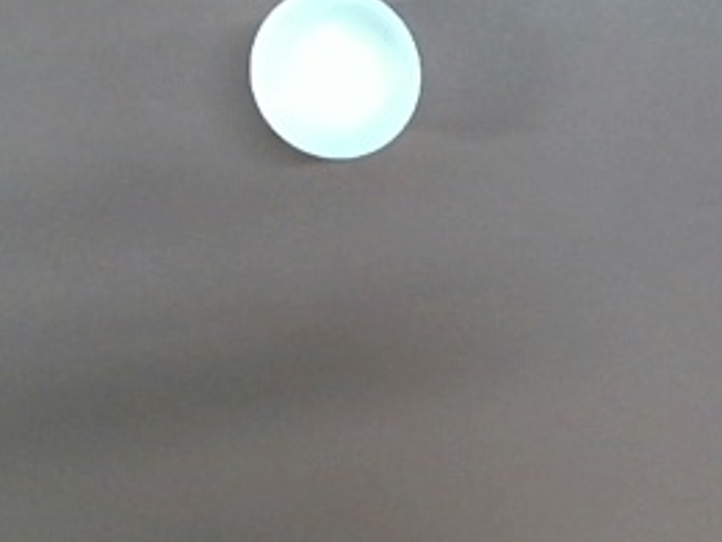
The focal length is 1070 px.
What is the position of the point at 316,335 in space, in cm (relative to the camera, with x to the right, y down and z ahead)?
(-2.2, 3.5, 59.2)

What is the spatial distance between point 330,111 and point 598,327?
0.630 feet

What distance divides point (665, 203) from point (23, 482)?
38.8 cm

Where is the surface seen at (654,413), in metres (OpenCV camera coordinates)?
(0.163, 0.079, 0.581)

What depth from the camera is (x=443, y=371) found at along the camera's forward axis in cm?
58.9

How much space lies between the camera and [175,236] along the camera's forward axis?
588 millimetres

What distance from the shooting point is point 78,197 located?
0.589m

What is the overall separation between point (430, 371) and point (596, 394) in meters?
0.092

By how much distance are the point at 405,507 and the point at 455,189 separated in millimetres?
183

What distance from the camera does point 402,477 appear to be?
0.605 metres

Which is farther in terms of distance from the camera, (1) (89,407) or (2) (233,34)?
(1) (89,407)

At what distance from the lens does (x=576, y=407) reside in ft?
1.919

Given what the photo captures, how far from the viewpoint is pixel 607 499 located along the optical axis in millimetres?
595

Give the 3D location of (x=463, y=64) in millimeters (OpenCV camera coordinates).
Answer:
(54, -107, 552)

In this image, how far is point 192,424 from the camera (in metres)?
0.610

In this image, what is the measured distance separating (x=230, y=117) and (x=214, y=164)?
2.7cm

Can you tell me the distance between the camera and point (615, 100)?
54.6 centimetres

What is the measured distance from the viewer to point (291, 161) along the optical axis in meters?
0.573

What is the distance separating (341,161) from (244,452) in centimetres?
17.2
